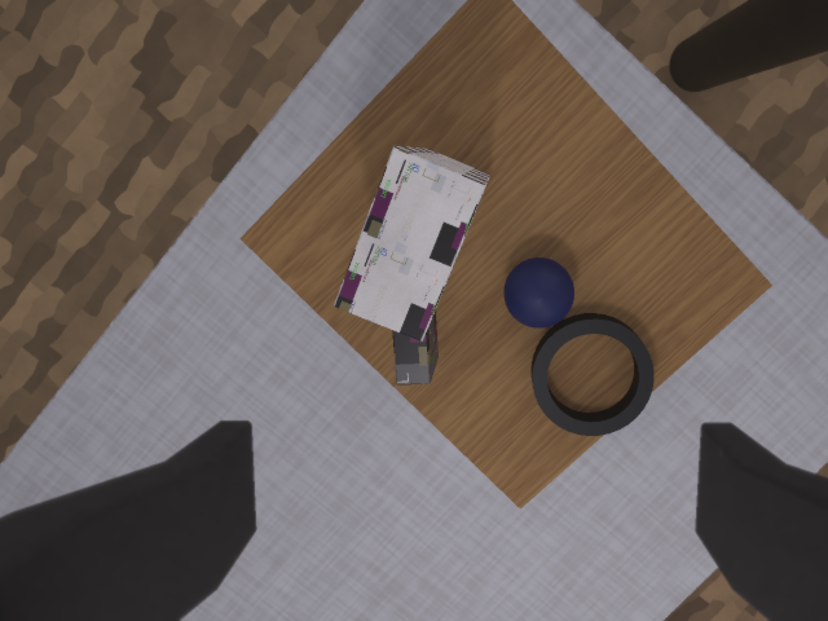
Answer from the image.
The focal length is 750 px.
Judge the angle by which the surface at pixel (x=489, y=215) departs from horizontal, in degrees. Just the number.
0
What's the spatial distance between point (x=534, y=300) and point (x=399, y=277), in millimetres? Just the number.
171
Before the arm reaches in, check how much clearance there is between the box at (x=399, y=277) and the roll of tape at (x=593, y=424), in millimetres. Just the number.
93
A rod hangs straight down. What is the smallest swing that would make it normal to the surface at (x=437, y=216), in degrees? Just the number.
0
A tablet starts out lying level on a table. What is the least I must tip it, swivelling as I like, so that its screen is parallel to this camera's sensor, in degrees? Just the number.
13
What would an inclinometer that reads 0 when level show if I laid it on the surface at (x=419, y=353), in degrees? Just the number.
1
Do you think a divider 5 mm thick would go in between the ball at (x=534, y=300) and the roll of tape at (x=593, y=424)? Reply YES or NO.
YES.
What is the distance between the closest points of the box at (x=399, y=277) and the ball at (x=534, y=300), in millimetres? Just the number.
43
